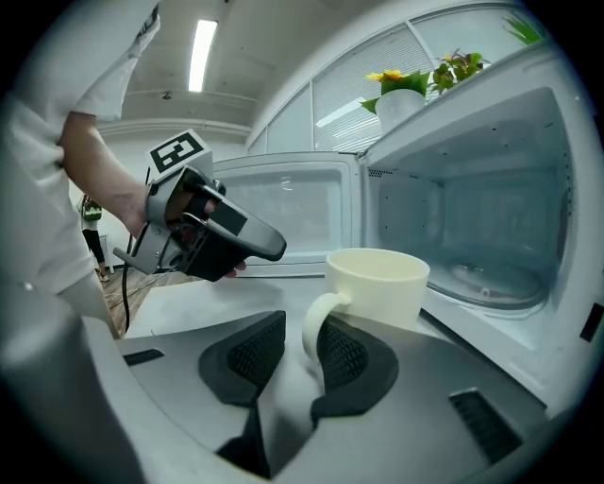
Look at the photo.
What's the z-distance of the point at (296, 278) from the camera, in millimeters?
280mm
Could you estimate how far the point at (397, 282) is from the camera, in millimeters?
79mm
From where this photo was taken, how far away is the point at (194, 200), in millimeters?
114mm
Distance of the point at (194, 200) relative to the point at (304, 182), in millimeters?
200mm
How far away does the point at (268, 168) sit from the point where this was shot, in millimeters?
249mm
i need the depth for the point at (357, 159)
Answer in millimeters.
248mm
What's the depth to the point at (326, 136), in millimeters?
1062mm
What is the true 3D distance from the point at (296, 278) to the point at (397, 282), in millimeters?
218mm
